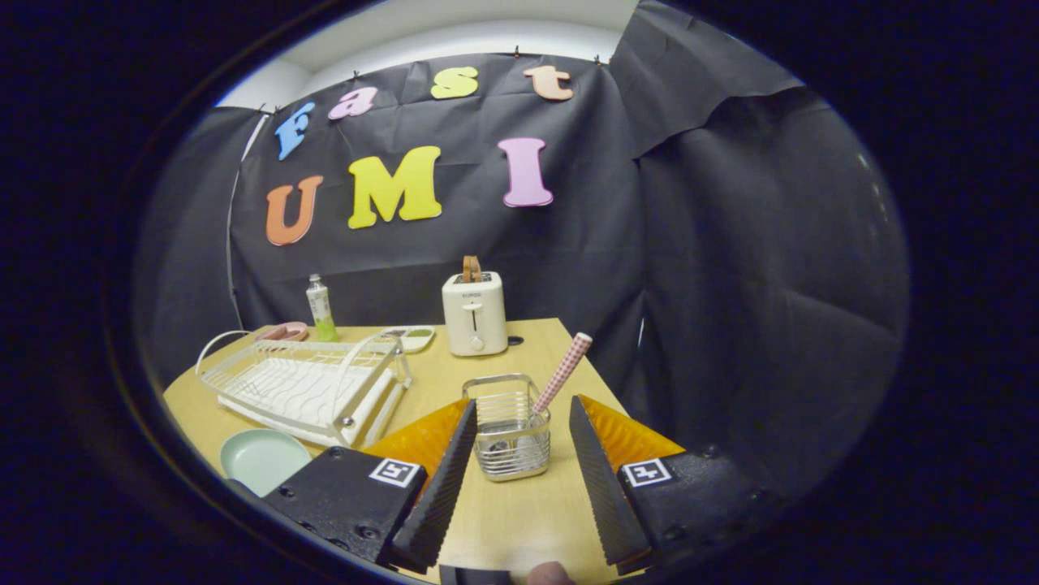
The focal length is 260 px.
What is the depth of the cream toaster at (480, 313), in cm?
53.3
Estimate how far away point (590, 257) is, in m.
0.86
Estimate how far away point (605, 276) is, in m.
0.88
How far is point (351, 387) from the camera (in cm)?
34.9
